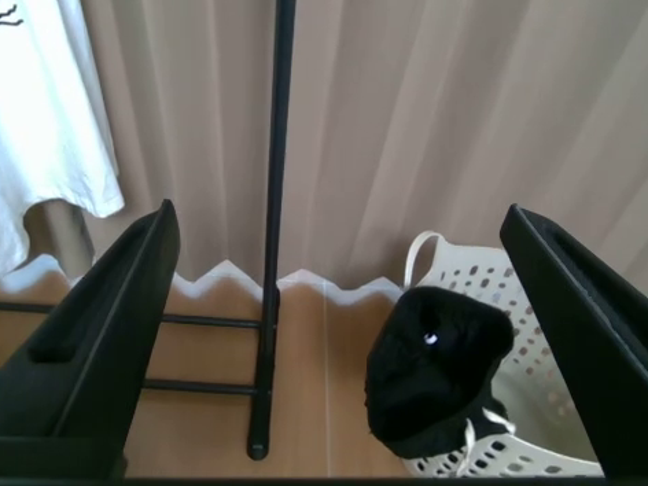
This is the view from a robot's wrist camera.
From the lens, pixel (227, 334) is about 99.5cm away.
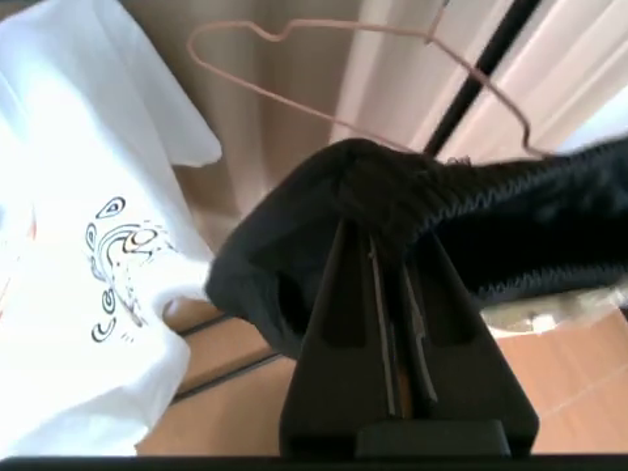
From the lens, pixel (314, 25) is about 54.5cm away.
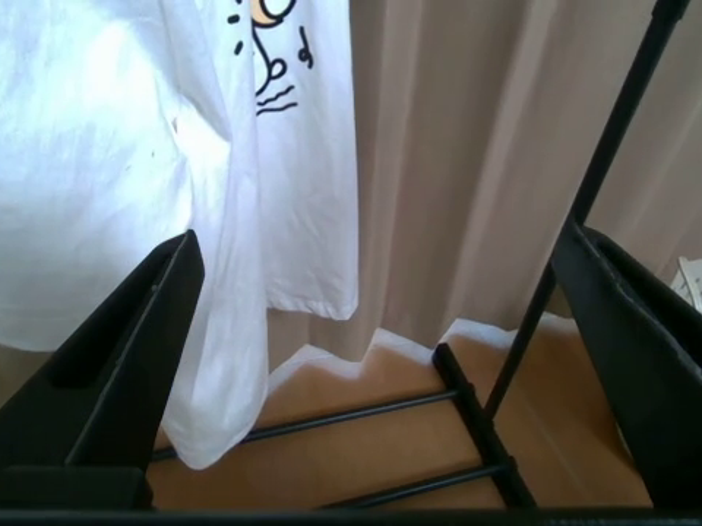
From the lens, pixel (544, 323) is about 115.1cm away.
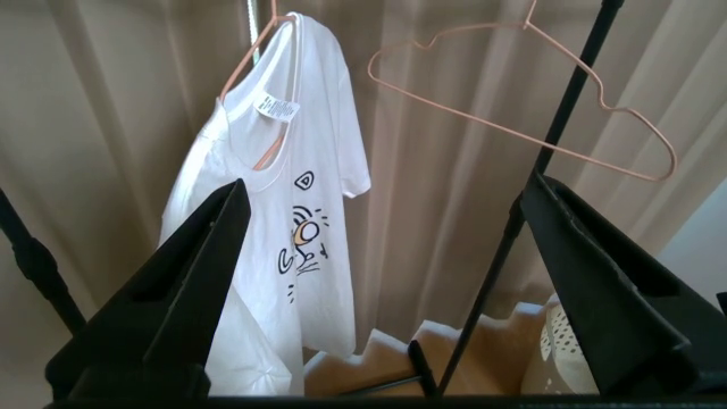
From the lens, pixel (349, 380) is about 120.7cm away.
